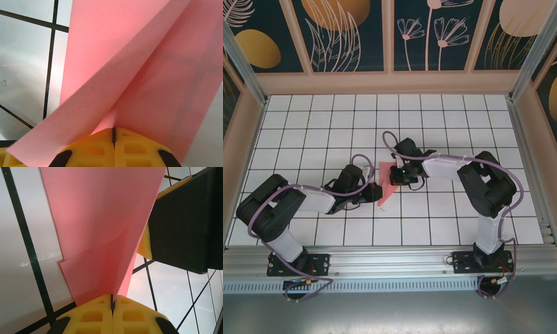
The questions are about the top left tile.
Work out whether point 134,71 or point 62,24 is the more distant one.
point 62,24
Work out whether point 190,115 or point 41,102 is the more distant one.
point 41,102
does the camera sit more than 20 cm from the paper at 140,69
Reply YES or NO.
NO
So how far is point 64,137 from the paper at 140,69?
5.3 cm
